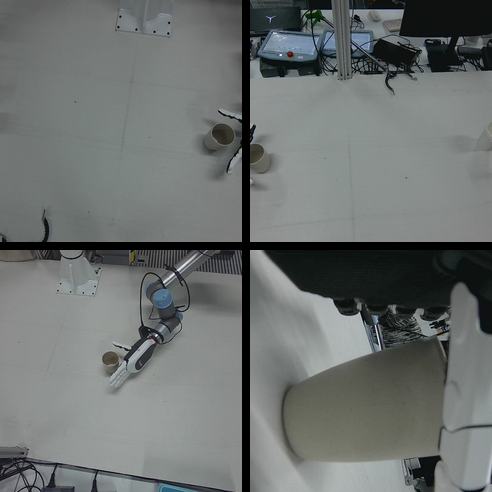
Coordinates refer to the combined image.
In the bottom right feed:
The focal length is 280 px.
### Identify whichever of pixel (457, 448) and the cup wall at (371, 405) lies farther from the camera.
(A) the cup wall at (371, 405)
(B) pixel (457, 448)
(A)

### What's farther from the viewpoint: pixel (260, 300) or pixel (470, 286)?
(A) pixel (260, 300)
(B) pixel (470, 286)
(A)

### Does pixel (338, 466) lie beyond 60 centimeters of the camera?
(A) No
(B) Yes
(A)

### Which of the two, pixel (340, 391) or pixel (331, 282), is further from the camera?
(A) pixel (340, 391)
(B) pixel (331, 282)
(A)

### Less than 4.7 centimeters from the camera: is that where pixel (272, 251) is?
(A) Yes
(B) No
(B)

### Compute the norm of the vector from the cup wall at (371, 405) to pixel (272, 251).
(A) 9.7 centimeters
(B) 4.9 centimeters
(A)

